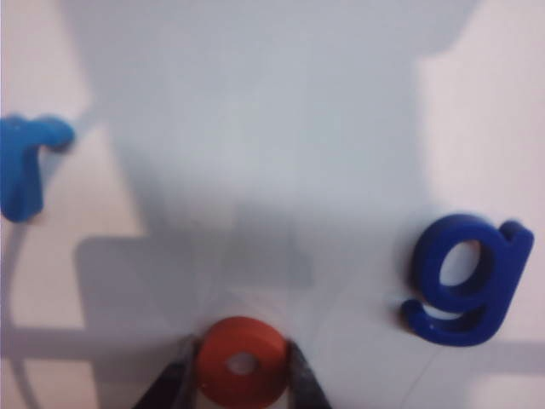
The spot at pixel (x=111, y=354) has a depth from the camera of 0.092 metres.
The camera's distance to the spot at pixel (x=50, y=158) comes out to 0.077 metres.
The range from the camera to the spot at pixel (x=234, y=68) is 0.070 metres.
